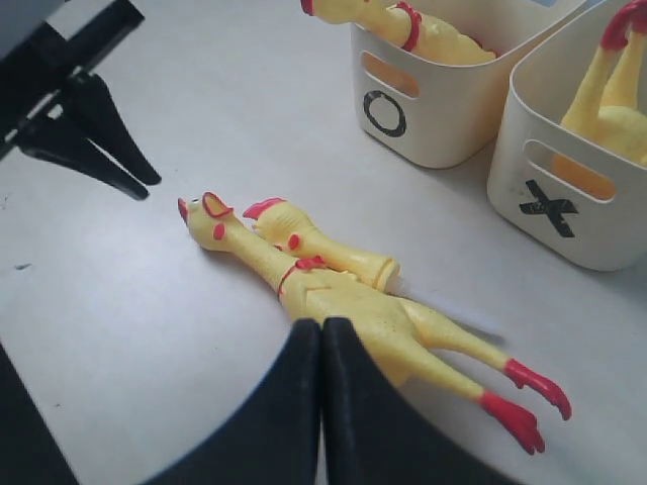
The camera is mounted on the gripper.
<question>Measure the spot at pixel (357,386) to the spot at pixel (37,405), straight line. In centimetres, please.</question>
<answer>43.2 cm.</answer>
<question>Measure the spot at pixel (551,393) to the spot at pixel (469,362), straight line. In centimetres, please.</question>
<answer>9.6 cm.</answer>
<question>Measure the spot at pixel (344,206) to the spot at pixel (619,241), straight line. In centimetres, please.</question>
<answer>25.4 cm.</answer>
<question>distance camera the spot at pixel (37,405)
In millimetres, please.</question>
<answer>419 mm.</answer>
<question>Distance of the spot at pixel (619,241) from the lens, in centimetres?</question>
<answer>42.3 cm.</answer>
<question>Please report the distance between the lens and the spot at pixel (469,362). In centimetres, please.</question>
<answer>42.2 cm.</answer>
